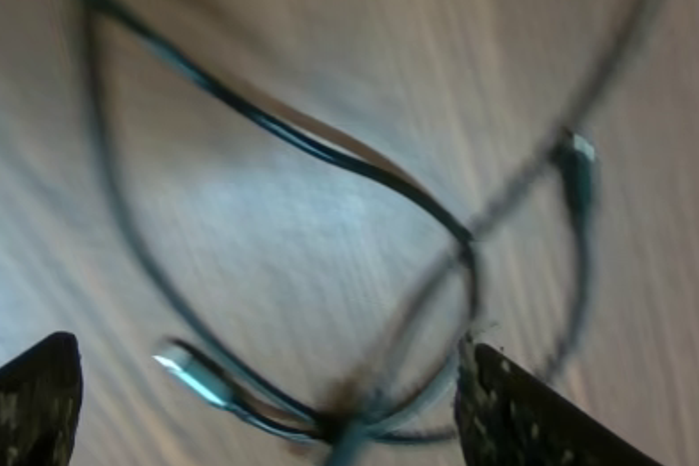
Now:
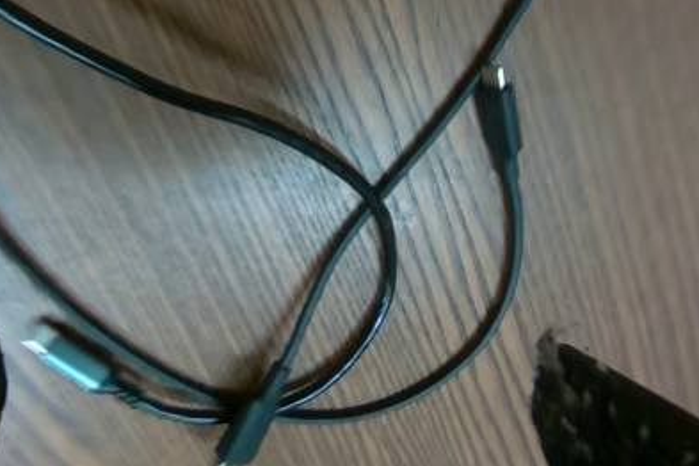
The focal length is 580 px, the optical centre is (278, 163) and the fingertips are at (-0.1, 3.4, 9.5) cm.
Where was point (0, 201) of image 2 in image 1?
[151, 233]
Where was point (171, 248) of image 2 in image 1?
[290, 281]
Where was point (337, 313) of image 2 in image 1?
[425, 346]
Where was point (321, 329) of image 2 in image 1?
[410, 360]
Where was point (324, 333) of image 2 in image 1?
[413, 363]
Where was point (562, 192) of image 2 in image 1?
[628, 249]
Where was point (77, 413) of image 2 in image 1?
[190, 426]
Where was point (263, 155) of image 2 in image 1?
[375, 201]
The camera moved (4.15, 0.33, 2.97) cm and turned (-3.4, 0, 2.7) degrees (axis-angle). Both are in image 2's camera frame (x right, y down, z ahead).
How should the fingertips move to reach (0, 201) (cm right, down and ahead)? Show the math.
In image 1: (151, 233)
Lens distortion: small
With the camera's turn undone = (151, 233) rotated by (3.4, 0, -2.7) degrees = (154, 204)
Shift in x = 154 − 0 = 154 px
Pixels from centre = 154 − 278 = -124 px
Depth = (focal length × move right − pixels from centre × move ahead) / shift = (580 × 4.15 − (-124) × 2.97) / 154 = (2407 − (-368.28)) / 154 = 2775.28 / 154 = 18.0 cm
Right of the camera = (x − centre x) × depth / focal length = (0 − 278) × 18.0 / 580 = -8.6 cm
Down from the camera = (y − centre y) × depth / focal length = (201 − 163) × 18.0 / 580 = 1.2 cm
Offset = (right, down, depth) − fingertips = (-8.6, 1.2, 18.0) − (-0.1, 3.4, 9.5) = (-8.5, -2.2, 8.5) cm
Between the fingers? no
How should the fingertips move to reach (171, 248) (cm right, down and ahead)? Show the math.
In image 1: (290, 281)
Lens distortion: small
With the camera's turn undone = (290, 281) rotated by (3.4, 0, -2.7) degrees = (295, 245)
Shift in x = 295 − 171 = 124 px
Pixels from centre = 295 − 278 = 17 px
Depth = (focal length × move right − pixels from centre × move ahead) / shift = (580 × 4.15 − 17 × 2.97) / 124 = (2407 − 50.49) / 124 = 2356.51 / 124 = 19.0 cm
Right of the camera = (x − centre x) × depth / focal length = (171 − 278) × 19.0 / 580 = -3.5 cm
Down from the camera = (y − centre y) × depth / focal length = (248 − 163) × 19.0 / 580 = 2.8 cm
Offset = (right, down, depth) − fingertips = (-3.5, 2.8, 19.0) − (-0.1, 3.4, 9.5) = (-3.4, -0.6, 9.5) cm
Between the fingers? no
